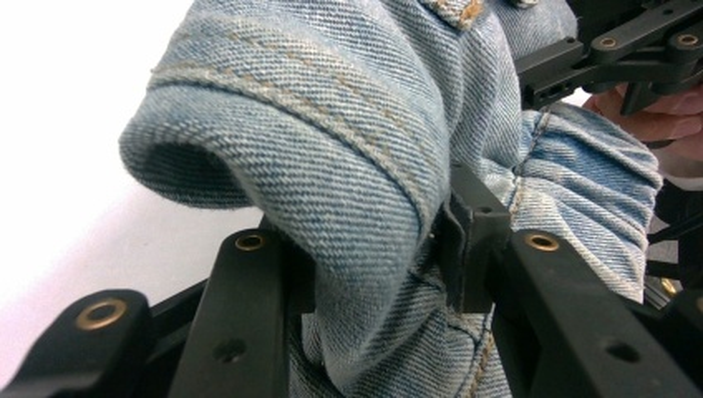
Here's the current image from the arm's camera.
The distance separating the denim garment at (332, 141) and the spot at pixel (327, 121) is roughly 0.004 m.
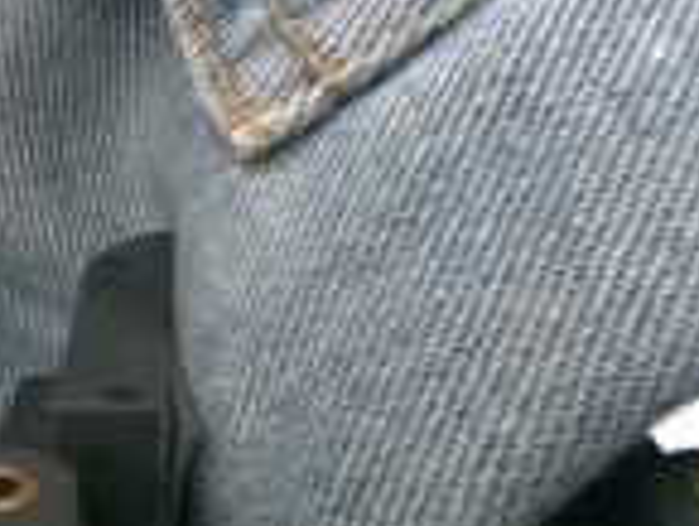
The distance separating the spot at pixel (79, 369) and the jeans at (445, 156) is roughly 0.030 m.
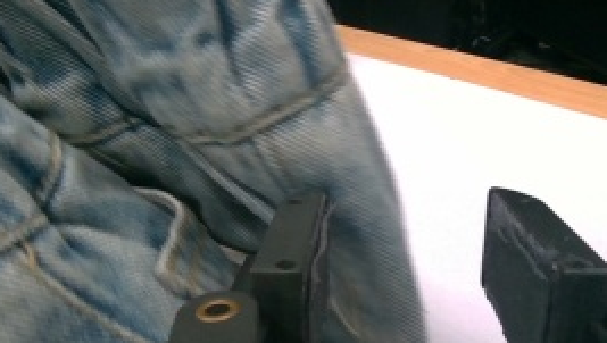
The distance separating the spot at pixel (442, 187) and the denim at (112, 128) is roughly 0.190 m.
